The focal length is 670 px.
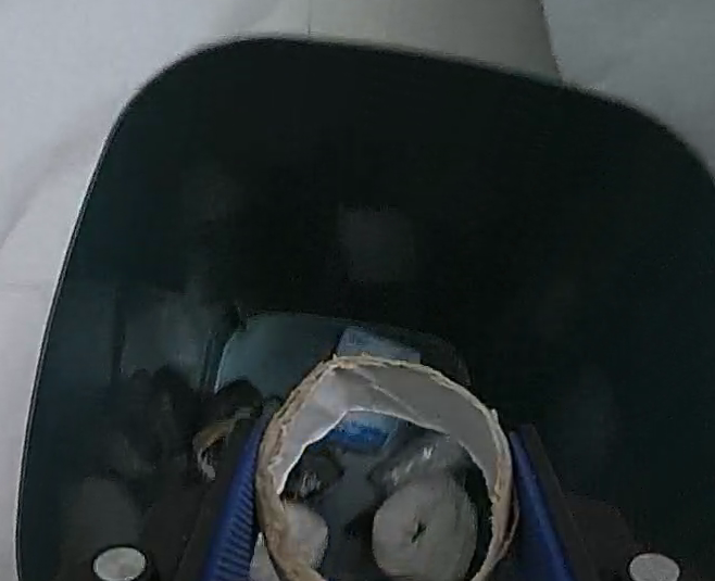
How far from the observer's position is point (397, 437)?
17.44 inches

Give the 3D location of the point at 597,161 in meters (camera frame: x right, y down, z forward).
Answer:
(0.095, -0.051, 0.251)

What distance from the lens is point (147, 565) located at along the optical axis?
78 millimetres

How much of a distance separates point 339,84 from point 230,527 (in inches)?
7.02

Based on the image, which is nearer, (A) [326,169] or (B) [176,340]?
(A) [326,169]

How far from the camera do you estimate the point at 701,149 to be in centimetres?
23.0

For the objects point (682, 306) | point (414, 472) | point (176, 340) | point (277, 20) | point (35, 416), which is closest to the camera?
point (35, 416)

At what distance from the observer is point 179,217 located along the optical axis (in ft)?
0.84

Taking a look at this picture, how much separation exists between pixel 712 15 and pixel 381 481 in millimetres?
337

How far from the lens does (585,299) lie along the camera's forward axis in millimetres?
319

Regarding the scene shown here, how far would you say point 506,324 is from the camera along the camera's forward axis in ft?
1.35

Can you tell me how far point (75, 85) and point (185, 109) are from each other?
360 mm

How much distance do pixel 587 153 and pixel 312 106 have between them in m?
0.11

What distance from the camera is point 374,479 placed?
0.43m

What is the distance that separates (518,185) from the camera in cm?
28.3

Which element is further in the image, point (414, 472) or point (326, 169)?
point (414, 472)

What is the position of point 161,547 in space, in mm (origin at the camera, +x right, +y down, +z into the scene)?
(-27, 36, 85)

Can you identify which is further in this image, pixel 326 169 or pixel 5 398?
pixel 5 398

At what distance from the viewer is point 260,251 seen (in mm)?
363

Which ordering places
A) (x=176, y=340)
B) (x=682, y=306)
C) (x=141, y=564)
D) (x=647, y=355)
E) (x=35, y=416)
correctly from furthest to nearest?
(x=176, y=340)
(x=647, y=355)
(x=682, y=306)
(x=35, y=416)
(x=141, y=564)

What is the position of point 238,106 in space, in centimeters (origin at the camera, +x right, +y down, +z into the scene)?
(-4.3, -6.6, 23.3)

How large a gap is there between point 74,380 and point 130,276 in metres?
0.05

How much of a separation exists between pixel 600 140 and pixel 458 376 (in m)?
0.26
